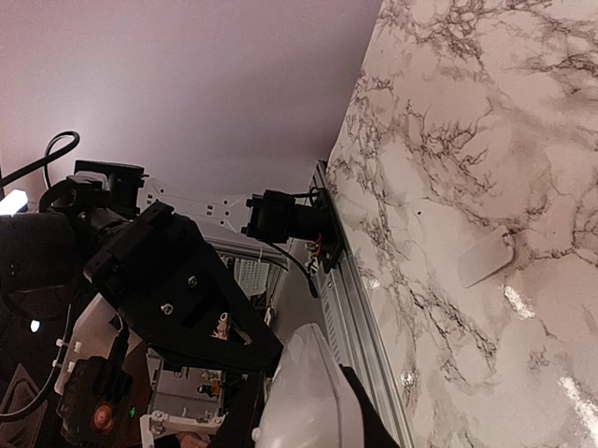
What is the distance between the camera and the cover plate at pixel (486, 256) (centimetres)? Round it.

20

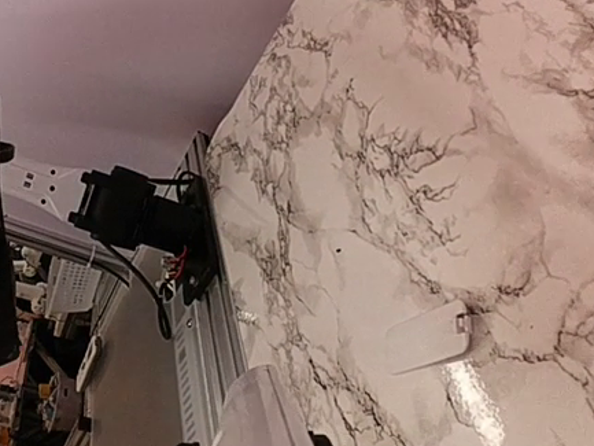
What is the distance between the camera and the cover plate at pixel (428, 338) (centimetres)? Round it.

24

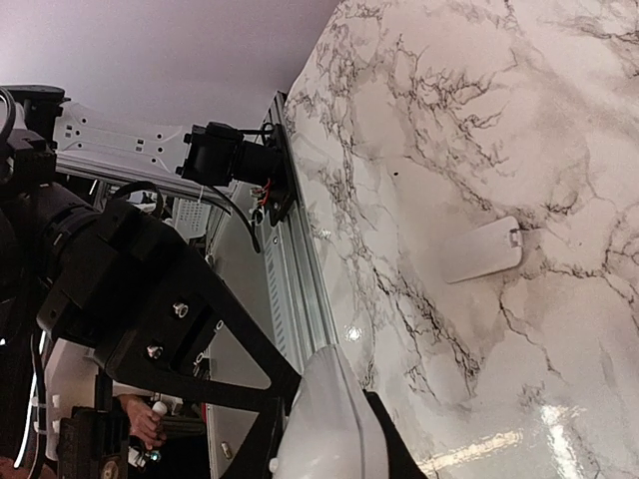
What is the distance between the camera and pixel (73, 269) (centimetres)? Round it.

11

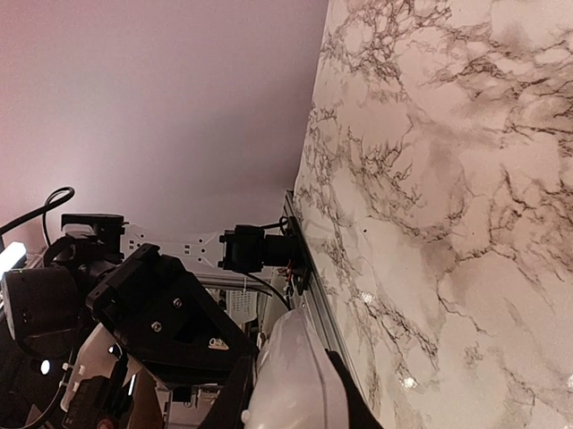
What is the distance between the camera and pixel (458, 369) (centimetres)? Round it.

16

